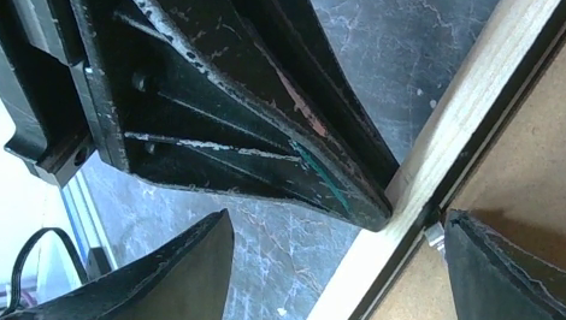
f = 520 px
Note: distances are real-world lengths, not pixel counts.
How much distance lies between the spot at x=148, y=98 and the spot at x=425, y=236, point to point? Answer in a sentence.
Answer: The distance of the spot at x=148, y=98 from the spot at x=425, y=236 is about 9.0 cm.
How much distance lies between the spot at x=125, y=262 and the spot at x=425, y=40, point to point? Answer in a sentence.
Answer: The distance of the spot at x=125, y=262 from the spot at x=425, y=40 is about 35.0 cm.
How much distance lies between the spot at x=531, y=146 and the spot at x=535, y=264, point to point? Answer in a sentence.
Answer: The distance of the spot at x=531, y=146 from the spot at x=535, y=264 is about 4.4 cm.
